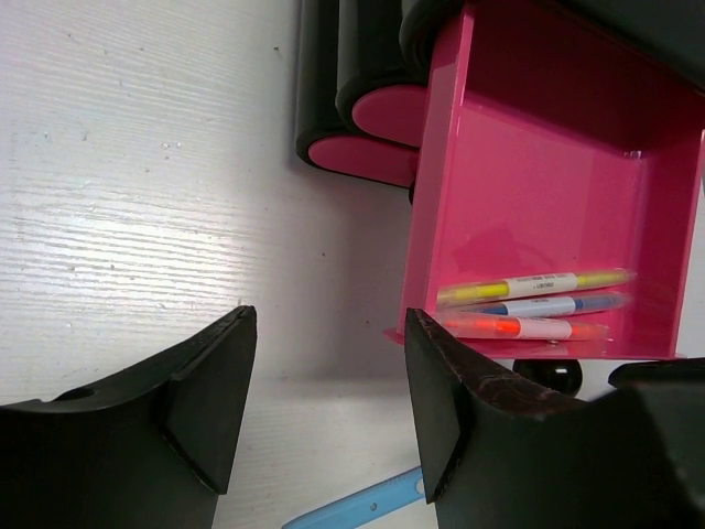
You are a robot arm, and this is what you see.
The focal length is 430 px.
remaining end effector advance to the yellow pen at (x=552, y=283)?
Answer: 50 millimetres
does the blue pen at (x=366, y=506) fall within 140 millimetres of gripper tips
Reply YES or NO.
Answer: NO
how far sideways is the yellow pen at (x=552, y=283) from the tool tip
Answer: 109 millimetres right
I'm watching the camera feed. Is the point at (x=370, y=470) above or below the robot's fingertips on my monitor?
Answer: below
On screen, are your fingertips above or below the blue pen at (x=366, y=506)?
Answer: above
